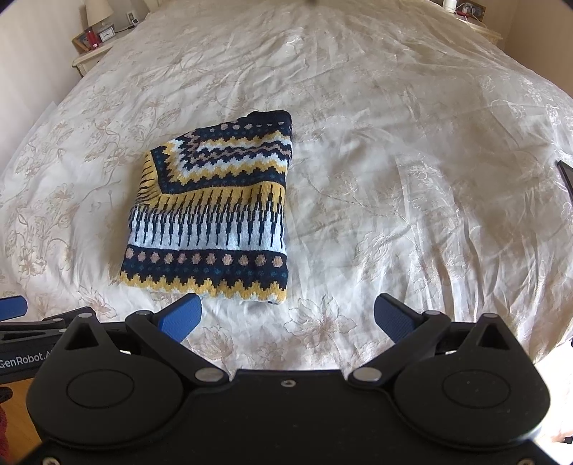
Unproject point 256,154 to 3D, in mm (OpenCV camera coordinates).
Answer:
(-38, -100, 331)

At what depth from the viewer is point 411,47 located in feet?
1.842

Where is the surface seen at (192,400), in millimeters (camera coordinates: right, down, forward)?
(-20, 36, 47)

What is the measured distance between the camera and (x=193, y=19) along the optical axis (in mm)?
829

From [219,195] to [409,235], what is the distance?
0.766ft

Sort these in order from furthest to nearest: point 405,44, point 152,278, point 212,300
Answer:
point 405,44, point 212,300, point 152,278

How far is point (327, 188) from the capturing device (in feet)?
1.141

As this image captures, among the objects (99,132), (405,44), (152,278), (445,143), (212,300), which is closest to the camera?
(152,278)

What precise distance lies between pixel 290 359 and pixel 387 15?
118.7 centimetres

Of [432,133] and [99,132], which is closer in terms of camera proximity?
[432,133]

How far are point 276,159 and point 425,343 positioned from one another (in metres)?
0.294

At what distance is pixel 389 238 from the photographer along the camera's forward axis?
0.302m

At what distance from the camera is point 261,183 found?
1.005 feet

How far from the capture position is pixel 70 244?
32.6 cm

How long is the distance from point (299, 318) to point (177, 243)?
0.532ft

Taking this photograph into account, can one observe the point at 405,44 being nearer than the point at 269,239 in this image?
No

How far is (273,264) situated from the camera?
0.269m

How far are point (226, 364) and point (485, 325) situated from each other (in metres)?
0.276

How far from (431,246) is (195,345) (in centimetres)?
31.1

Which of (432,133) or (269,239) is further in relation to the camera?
(432,133)

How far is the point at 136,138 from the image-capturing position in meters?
0.443

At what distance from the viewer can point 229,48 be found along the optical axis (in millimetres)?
609

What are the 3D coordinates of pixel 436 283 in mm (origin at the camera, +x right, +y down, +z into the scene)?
(179, 60, 278)
